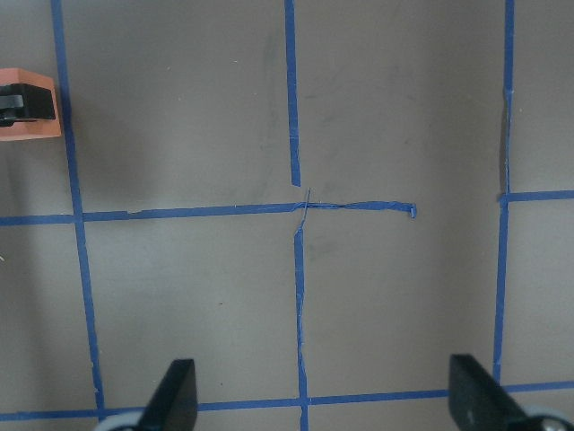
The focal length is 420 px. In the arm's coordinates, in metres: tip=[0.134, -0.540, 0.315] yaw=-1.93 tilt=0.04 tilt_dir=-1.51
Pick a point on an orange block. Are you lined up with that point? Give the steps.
Orange block: pixel (42, 127)
Where the gripper would land: (291, 243)
Gap right in the picture: about -0.239 m
Gap up in the picture: about 0.129 m
Picture right, in the arm's axes = (cos(yaw), sin(yaw)) = (cos(-1.93), sin(-1.93)) = (-0.352, -0.936)
Picture up, in the arm's axes = (-sin(yaw), cos(yaw)) = (0.936, -0.352)
Move = gap right * picture right + gap up * picture up = -0.239 * (-0.352, -0.936) + 0.129 * (0.936, -0.352) = (0.205, 0.178) m
Goal = tip + move = (0.134, -0.540) + (0.205, 0.178) = (0.339, -0.362) m
Distance to move = sqrt(0.205^2 + 0.178^2) = 0.271 m
Lined up (within 0.02 m)? 0.271 >= 0.02, so no
